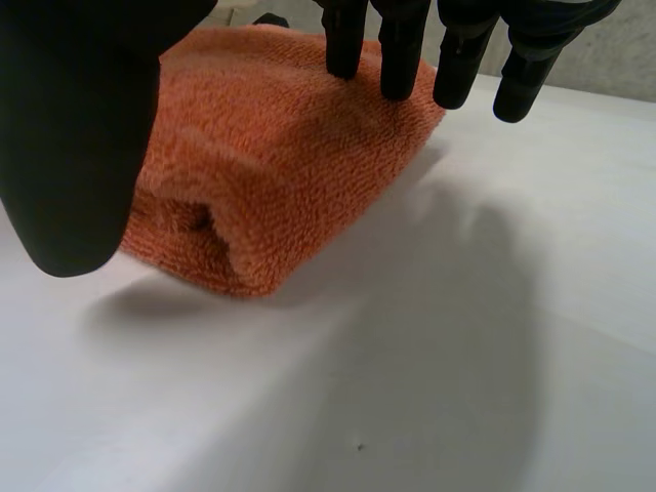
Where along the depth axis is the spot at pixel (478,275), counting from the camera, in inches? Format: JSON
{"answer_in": 5.7}

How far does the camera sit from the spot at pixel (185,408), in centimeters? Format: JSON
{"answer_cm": 9.8}

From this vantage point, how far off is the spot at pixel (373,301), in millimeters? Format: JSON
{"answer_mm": 132}

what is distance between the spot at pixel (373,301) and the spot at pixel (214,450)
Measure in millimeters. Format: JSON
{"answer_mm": 64}

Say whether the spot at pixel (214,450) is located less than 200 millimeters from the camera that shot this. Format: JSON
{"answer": true}

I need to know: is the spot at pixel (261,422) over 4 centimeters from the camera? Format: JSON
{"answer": true}

